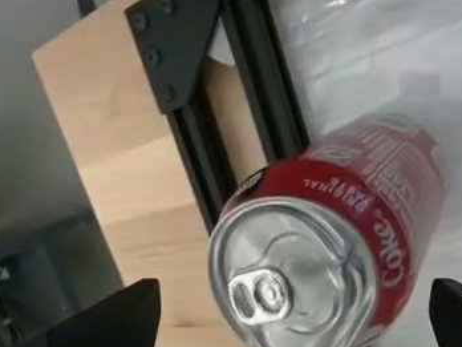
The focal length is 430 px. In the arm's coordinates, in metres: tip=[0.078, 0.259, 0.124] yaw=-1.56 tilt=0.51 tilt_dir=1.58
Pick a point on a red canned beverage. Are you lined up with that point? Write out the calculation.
Red canned beverage: pixel (320, 238)
Where the gripper would land: (300, 286)
Offset right in the picture ≈ 0.004 m
Offset up in the picture ≈ 0.014 m
Picture right, in the arm's axes = (cos(yaw), sin(yaw)) = (cos(-1.56), sin(-1.56)) = (0.011, -1.000)
Picture up, in the arm's axes = (-sin(yaw), cos(yaw)) = (1.000, 0.011)
Move = offset right × picture right + offset up × picture up = 0.004 × (0.011, -1.000) + 0.014 × (1.000, 0.011) = (0.014, -0.004) m
New position = tip + move = (0.078, 0.259) + (0.014, -0.004) = (0.092, 0.255) m
Length of the move = √(0.014² + (-0.004)²) = 0.015 m
Lined up (within 0.02 m)? 0.015 < 0.02, so yes
